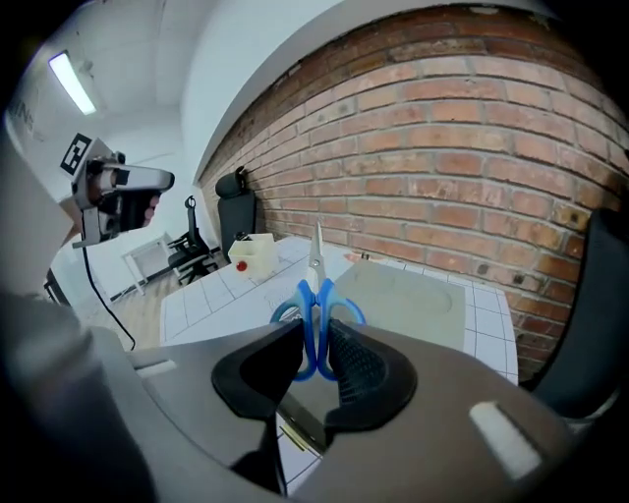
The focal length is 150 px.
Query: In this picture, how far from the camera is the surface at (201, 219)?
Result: 244.1cm.
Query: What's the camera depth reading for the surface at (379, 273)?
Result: 29.5cm.
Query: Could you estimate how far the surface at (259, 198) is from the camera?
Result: 82.0cm.
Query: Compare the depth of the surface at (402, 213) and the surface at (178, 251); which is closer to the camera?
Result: The surface at (402, 213).
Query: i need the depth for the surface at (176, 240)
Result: 177.0cm.
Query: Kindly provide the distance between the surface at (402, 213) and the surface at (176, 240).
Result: 273.2cm.
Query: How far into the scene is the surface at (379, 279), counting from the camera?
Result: 27.9cm.
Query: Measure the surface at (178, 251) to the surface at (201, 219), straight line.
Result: 87.9cm.
